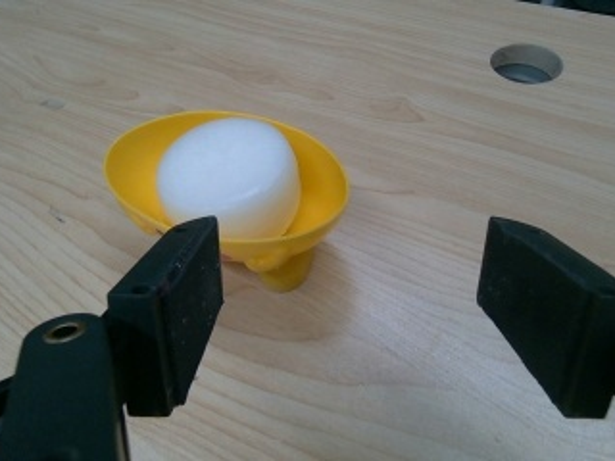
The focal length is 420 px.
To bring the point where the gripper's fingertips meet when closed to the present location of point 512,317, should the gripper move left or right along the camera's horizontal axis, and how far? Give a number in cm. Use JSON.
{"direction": "right", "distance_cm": 3.2}

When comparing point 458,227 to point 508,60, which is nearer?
point 458,227

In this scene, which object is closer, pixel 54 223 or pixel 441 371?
pixel 441 371

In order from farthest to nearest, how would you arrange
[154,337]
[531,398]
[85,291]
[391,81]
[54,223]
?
[391,81]
[54,223]
[85,291]
[531,398]
[154,337]

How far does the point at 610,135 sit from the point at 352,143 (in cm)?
16.1

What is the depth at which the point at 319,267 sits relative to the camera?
0.22m

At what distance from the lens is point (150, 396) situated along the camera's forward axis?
7.2cm

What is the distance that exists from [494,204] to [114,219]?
0.749 ft

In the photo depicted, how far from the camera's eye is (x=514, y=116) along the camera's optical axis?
0.28 meters

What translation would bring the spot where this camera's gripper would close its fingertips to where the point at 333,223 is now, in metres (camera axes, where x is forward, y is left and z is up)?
(0.065, 0.000, 0.009)

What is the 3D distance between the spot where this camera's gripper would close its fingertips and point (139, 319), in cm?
5.9

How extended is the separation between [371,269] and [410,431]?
0.08 m

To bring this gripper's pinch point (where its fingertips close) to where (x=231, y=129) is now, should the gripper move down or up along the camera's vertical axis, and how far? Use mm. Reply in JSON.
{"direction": "up", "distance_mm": 54}

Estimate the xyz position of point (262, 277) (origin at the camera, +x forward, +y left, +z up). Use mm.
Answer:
(212, 23, -24)

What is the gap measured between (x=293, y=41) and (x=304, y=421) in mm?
301

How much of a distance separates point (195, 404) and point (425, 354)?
108mm

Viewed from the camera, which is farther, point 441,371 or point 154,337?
point 441,371

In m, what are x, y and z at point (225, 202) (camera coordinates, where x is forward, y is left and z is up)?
(0.177, 0.034, 0.012)

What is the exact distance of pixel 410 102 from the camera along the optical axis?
294 mm

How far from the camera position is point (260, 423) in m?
0.18

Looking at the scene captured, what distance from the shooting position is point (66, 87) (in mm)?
355

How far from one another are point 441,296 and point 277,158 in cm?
10.5

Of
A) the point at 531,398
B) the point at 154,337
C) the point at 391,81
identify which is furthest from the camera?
the point at 391,81

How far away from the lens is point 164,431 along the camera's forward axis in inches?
7.33

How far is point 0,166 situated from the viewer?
0.31 m

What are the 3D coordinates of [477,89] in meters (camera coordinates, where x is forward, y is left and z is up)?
(0.294, -0.122, 0.101)

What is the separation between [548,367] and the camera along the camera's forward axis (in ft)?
0.25
